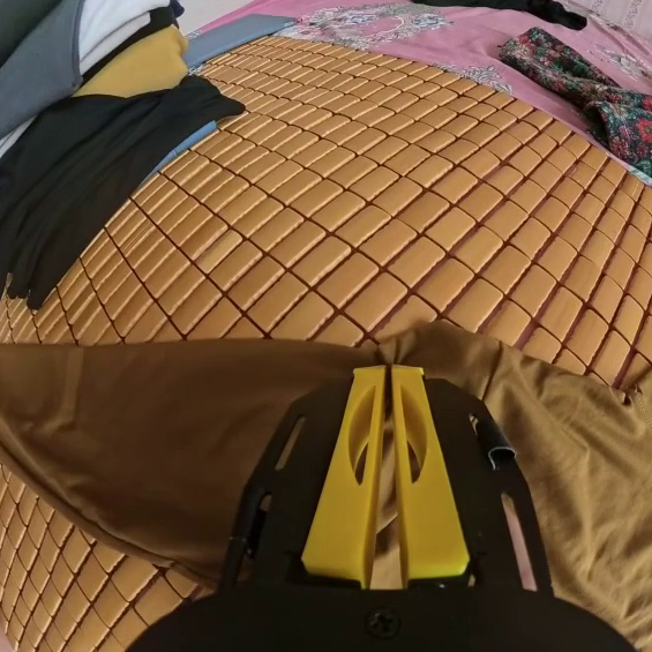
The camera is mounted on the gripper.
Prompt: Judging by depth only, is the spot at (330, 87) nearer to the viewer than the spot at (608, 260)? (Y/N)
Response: N.

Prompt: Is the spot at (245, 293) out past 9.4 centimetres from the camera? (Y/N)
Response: Y.

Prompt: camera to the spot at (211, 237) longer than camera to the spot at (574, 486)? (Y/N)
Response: Y.

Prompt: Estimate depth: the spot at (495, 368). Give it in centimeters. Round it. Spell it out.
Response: Seventeen centimetres.

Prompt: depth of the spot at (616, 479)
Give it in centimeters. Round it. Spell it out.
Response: Thirteen centimetres.

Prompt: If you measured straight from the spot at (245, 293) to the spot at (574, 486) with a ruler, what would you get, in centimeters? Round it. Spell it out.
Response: Twenty-five centimetres.

